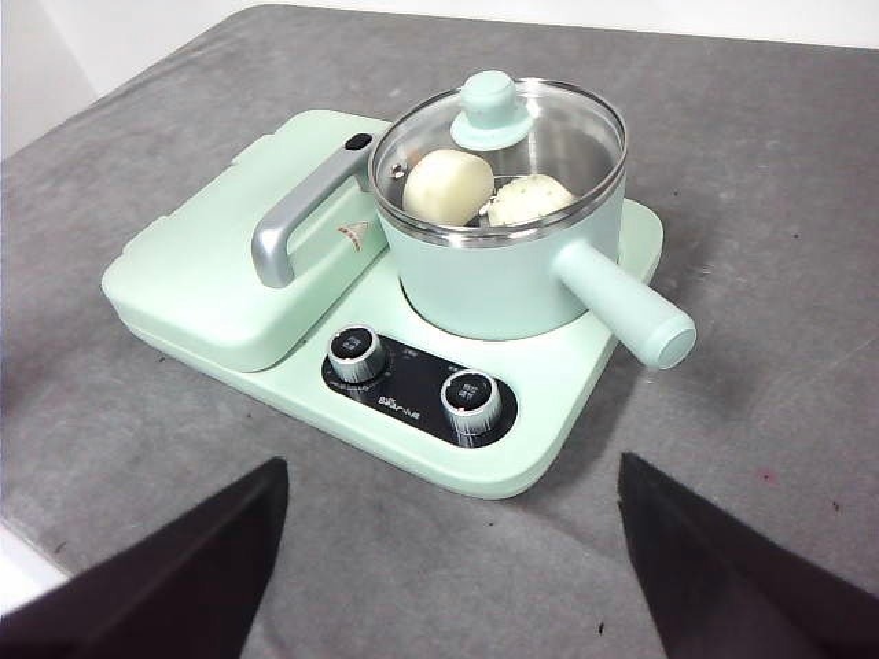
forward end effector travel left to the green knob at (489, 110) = 10.2 inches
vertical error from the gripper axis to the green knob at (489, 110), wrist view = up 2.4 inches
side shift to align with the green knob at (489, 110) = right 0.8 inches
